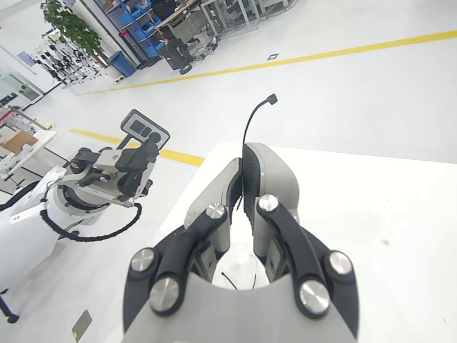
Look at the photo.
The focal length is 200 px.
Query: The potted plant would fall on which page of a book spread, right or left, if the image is printed mirrored?
Result: Right.
Query: To centre the potted plant in a zoomed-in view, which direction should the view window pan, left or right?
Result: Left.
